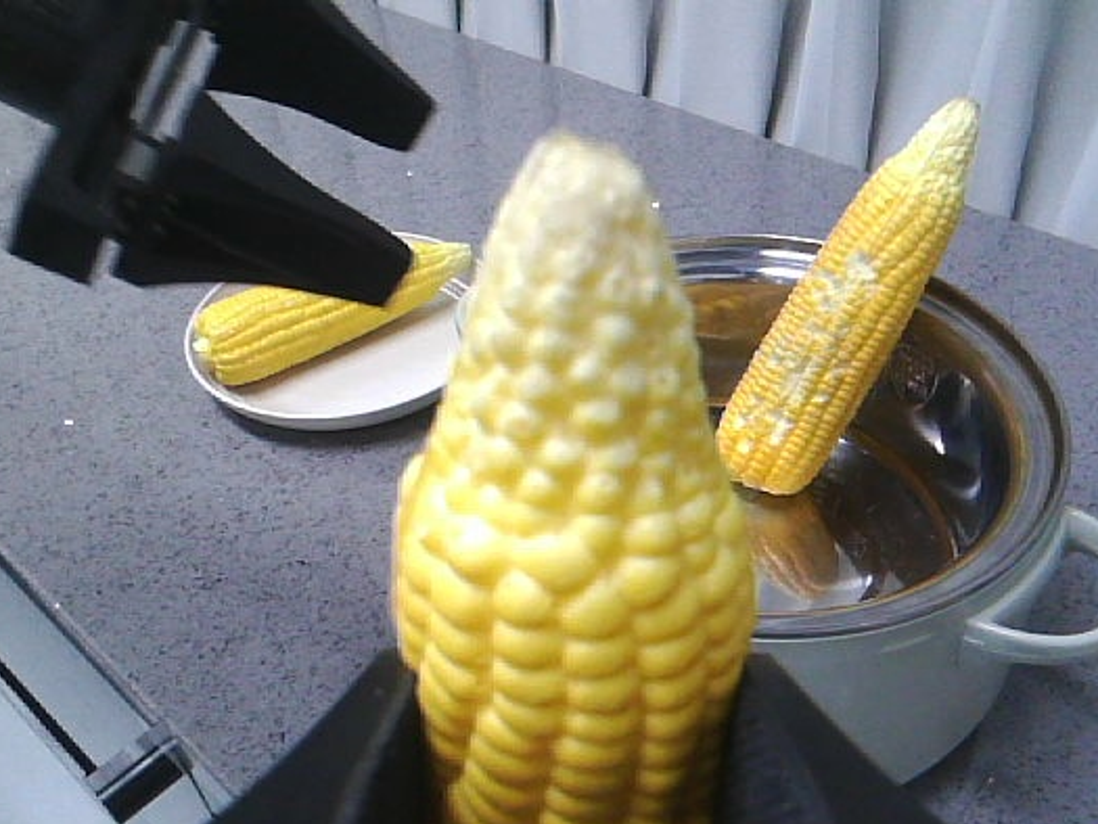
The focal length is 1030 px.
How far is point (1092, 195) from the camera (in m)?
0.737
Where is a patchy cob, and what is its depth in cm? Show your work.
Pixel: (818, 360)
Edges: (744, 481), (975, 105)
Size in pixels = sqrt((975 - 744)^2 + (481 - 105)^2) = 441 px
Real size ≈ 18.1 cm
Distance from the camera = focal length * real size / size in pixels = 1030 * 18.1 / 441 = 42.3 cm
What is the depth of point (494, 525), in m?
0.098
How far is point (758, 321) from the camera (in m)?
0.498
